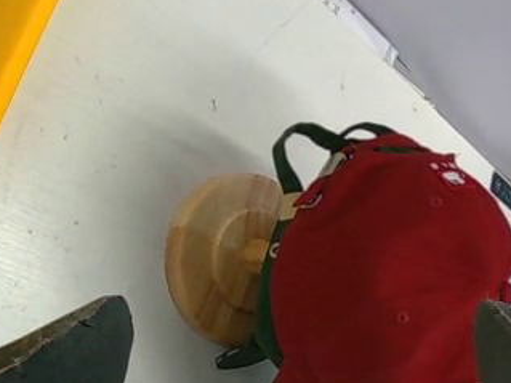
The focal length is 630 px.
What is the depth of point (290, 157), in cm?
62.4
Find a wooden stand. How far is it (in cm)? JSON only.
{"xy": [223, 253], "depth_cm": 53.3}
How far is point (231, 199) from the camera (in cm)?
54.3
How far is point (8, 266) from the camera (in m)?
0.434
